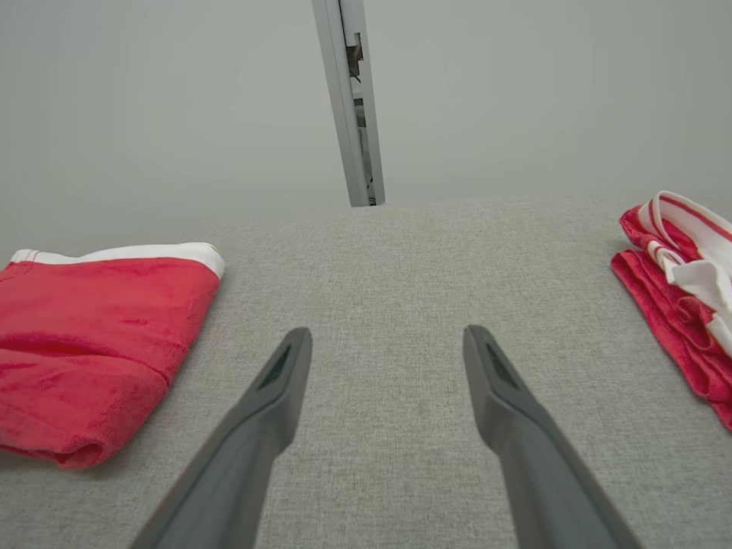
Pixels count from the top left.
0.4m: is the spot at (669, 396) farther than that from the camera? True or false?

false

